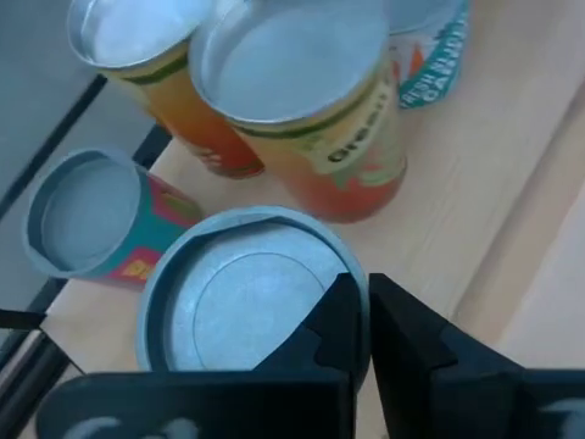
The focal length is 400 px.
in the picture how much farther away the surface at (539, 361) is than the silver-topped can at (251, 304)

The surface at (539, 361) sits 8.1 cm further back.

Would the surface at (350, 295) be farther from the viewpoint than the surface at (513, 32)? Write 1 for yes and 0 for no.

0

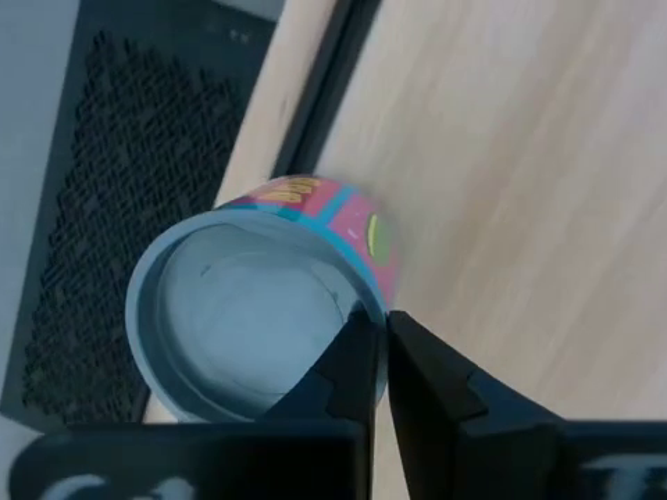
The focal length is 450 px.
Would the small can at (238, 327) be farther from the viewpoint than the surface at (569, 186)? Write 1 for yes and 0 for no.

0

